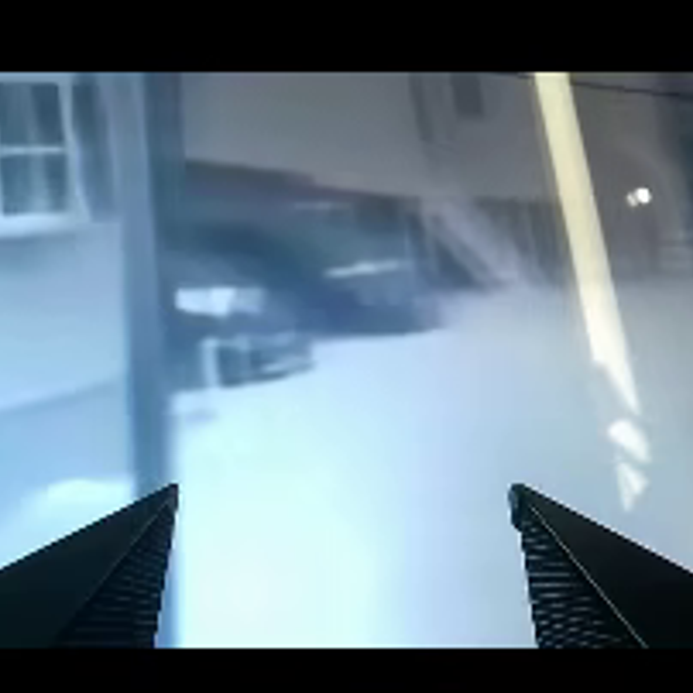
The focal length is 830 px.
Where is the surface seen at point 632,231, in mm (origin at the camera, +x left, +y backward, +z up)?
(-171, -499, 69)

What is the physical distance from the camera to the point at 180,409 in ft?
1.172

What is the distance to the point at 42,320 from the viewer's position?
1.132 ft

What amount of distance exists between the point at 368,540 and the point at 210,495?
0.076 meters

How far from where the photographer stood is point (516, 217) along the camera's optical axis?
46.6 centimetres

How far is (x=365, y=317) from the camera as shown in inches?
16.09

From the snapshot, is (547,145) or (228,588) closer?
(228,588)

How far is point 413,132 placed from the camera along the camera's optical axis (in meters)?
0.456

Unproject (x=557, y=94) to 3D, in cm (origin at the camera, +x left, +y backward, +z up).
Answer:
(-12.8, -51.0, 15.3)

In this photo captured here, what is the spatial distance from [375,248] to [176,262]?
104mm

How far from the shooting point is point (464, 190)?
45.8 centimetres

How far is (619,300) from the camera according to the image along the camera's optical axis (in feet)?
1.570

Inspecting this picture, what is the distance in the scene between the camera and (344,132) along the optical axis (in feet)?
1.436

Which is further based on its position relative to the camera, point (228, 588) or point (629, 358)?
point (629, 358)

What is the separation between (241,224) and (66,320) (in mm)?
96

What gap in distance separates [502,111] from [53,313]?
0.934 feet

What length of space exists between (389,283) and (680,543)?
0.211 m

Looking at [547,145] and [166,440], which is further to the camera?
[547,145]

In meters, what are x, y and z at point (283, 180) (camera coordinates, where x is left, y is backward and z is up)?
(0.032, -0.414, 0.083)

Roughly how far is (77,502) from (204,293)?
110 mm

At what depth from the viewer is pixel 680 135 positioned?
1.778 ft
